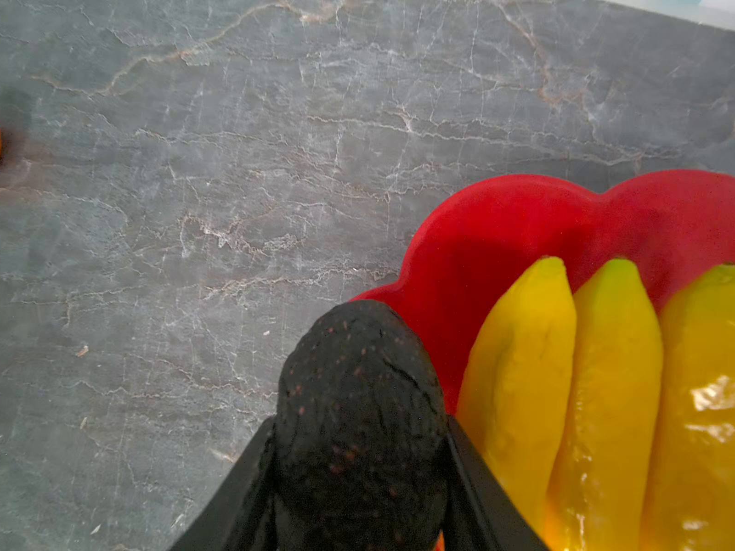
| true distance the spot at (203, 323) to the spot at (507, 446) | 17 centimetres |
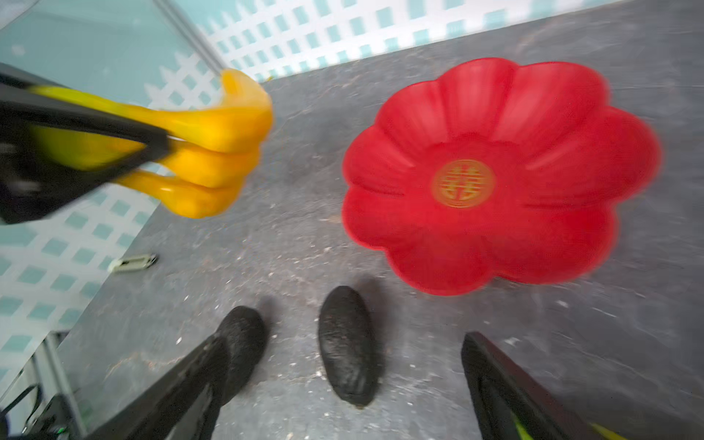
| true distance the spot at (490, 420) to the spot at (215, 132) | 20 centimetres |
